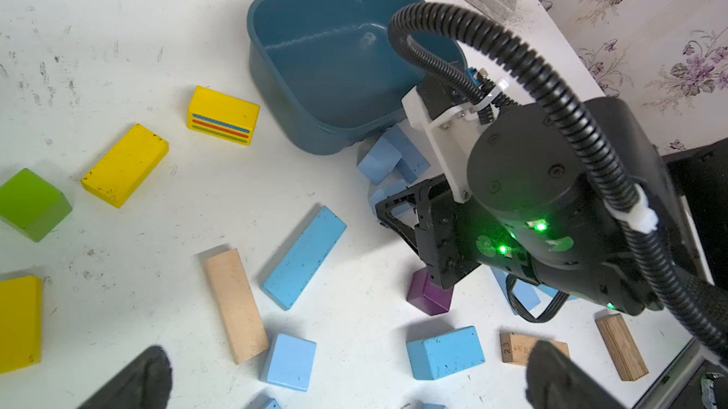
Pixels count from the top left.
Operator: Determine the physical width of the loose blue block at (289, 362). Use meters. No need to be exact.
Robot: 0.03m
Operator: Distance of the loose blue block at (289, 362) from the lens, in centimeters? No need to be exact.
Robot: 26cm
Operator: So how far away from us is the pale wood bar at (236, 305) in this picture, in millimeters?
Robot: 270mm
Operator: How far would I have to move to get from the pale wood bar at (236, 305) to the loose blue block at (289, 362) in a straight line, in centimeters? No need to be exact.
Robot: 5cm
